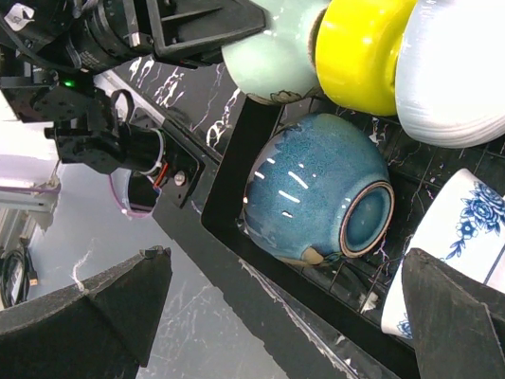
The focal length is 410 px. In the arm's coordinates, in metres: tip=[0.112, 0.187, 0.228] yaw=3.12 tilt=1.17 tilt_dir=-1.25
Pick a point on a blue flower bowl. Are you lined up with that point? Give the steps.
Blue flower bowl: pixel (319, 192)
Going straight down, the gripper lands at: (467, 267)
Offset right in the image ≈ -0.056 m
Offset up in the image ≈ 0.048 m
Image right, in the arm's axes = (cos(yaw), sin(yaw)) = (cos(3.12), sin(3.12)) = (-1.000, 0.022)
Image up, in the arm's axes = (-sin(yaw), cos(yaw)) = (-0.022, -1.000)
Move = offset right × image right + offset up × image up = -0.056 × (-1.000, 0.022) + 0.048 × (-0.022, -1.000) = (0.055, -0.049) m
Goal = tip + move = (0.112, 0.187) + (0.055, -0.049) = (0.167, 0.138) m
Distance to move = √(0.055² + (-0.049)²) = 0.074 m
Lined up (within 0.02 m)? 0.074 ≥ 0.02, so no
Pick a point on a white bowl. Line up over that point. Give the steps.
White bowl: pixel (483, 51)
Going straight down, the gripper lands at: (467, 267)
Offset right in the image ≈ 0.052 m
Offset up in the image ≈ 0.110 m
Image right, in the arm's axes = (cos(yaw), sin(yaw)) = (cos(3.12), sin(3.12)) = (-1.000, 0.022)
Image up, in the arm's axes = (-sin(yaw), cos(yaw)) = (-0.022, -1.000)
Move = offset right × image right + offset up × image up = 0.052 × (-1.000, 0.022) + 0.110 × (-0.022, -1.000) = (-0.054, -0.109) m
Goal = tip + move = (0.112, 0.187) + (-0.054, -0.109) = (0.058, 0.078) m
Distance to move = √((-0.054)² + (-0.109)²) = 0.122 m
Lined up to begin with (within 0.02 m)? 0.122 ≥ 0.02, so no
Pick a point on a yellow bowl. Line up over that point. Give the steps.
Yellow bowl: pixel (358, 42)
Going straight down, the gripper lands at: (467, 267)
Offset right in the image ≈ -0.024 m
Offset up in the image ≈ 0.146 m
Image right, in the arm's axes = (cos(yaw), sin(yaw)) = (cos(3.12), sin(3.12)) = (-1.000, 0.022)
Image up, in the arm's axes = (-sin(yaw), cos(yaw)) = (-0.022, -1.000)
Move = offset right × image right + offset up × image up = -0.024 × (-1.000, 0.022) + 0.146 × (-0.022, -1.000) = (0.021, -0.147) m
Goal = tip + move = (0.112, 0.187) + (0.021, -0.147) = (0.133, 0.040) m
Distance to move = √(0.021² + (-0.147)²) = 0.148 m
Lined up to begin with (within 0.02 m)? 0.148 ≥ 0.02, so no
